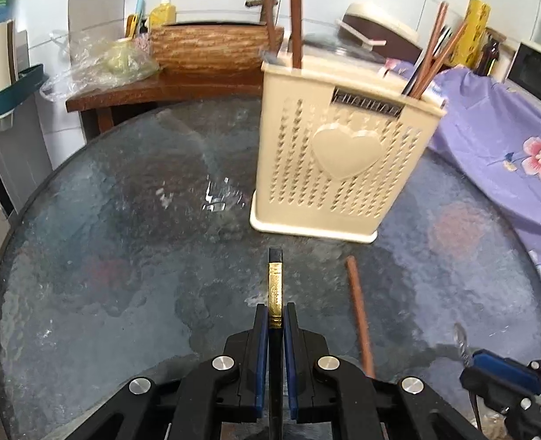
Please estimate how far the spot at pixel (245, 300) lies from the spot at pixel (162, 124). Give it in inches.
14 in

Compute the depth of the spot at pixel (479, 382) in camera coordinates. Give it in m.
0.10 m

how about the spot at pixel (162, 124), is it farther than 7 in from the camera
yes

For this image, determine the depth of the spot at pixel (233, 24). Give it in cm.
74 cm

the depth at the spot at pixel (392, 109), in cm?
17 cm

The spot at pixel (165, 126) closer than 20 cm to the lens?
no

